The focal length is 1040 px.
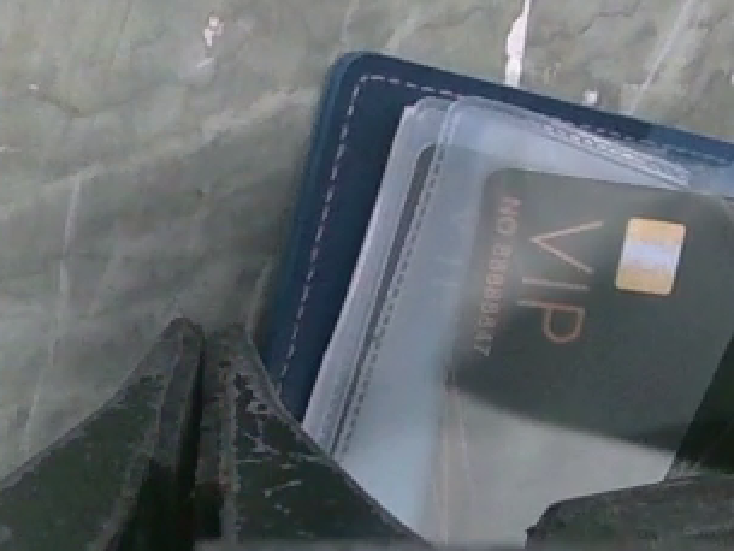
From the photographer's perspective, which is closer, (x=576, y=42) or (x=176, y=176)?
(x=176, y=176)

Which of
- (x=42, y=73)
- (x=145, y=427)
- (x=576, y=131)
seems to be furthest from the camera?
(x=576, y=131)

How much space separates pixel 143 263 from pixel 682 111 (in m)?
0.093

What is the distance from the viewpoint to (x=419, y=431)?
16.4 cm

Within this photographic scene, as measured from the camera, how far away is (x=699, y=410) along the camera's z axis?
173 millimetres

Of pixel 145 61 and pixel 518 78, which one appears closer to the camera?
pixel 145 61

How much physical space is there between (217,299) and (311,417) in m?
0.023

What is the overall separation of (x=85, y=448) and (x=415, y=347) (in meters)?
0.073

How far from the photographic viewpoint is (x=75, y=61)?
0.131 meters

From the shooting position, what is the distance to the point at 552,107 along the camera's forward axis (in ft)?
0.533

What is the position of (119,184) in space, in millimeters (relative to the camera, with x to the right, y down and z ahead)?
(-34, -13, 139)

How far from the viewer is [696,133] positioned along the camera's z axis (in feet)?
0.587

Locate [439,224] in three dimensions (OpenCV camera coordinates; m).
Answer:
(0.010, -0.008, 0.155)

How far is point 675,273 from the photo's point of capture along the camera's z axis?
166 millimetres

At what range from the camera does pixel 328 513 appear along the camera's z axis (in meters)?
0.082

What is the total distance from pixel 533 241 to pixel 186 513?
8.7cm

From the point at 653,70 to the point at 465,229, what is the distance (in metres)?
0.043

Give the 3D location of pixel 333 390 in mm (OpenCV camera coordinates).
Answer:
(-6, 17, 158)

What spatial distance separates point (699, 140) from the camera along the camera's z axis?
174 millimetres

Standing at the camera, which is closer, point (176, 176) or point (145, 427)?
point (145, 427)

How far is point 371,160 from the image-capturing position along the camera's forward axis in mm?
150

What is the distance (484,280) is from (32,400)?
6.9 centimetres

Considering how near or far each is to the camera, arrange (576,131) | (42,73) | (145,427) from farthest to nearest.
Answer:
(576,131) > (42,73) > (145,427)
